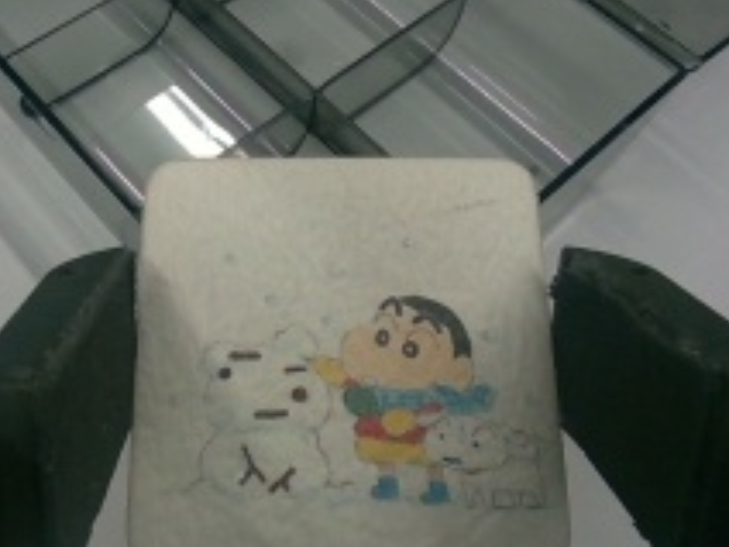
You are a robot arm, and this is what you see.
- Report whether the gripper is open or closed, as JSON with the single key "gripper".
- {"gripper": "open"}
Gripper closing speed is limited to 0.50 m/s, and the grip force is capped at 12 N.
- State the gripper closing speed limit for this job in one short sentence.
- The gripper closing speed limit is 0.50 m/s.
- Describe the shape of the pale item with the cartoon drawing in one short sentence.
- It is roughly square with rounded corners.
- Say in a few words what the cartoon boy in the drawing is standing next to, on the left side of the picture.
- a snowman
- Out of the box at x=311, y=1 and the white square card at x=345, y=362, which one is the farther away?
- The box.
